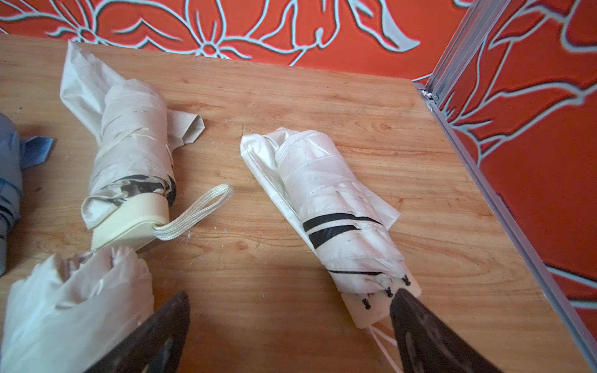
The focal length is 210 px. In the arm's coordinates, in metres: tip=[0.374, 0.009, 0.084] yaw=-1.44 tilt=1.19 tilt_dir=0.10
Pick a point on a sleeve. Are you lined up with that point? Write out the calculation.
Sleeve: at (256, 152)
Where the gripper would land if lowered vertically: (284, 329)
Error right in the image ≈ -0.038 m
Error up in the image ≈ 0.147 m
Image right, in the arm's axes = (cos(yaw), sin(yaw)) = (cos(-1.44), sin(-1.44)) = (0.130, -0.991)
Image up, in the arm's axes = (-sin(yaw), cos(yaw)) = (0.991, 0.130)
Move = error right × image right + error up × image up = -0.038 × (0.130, -0.991) + 0.147 × (0.991, 0.130) = (0.141, 0.057) m
New position = tip + move = (0.374, 0.009) + (0.141, 0.057) = (0.515, 0.066) m
Distance to move = √(0.141² + 0.057²) = 0.152 m
Lined up (within 0.02 m)? 0.152 ≥ 0.02, so no
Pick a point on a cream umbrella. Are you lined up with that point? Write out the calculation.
Cream umbrella: at (339, 207)
Where the gripper would land if lowered vertically: (284, 329)
Error right in the image ≈ 0.037 m
Error up in the image ≈ 0.069 m
Image right, in the arm's axes = (cos(yaw), sin(yaw)) = (cos(-1.44), sin(-1.44)) = (0.130, -0.991)
Image up, in the arm's axes = (-sin(yaw), cos(yaw)) = (0.991, 0.130)
Move = error right × image right + error up × image up = 0.037 × (0.130, -0.991) + 0.069 × (0.991, 0.130) = (0.073, -0.028) m
New position = tip + move = (0.374, 0.009) + (0.073, -0.028) = (0.447, -0.019) m
Distance to move = √(0.073² + (-0.028)²) = 0.078 m
Lined up (within 0.02 m)? 0.078 ≥ 0.02, so no
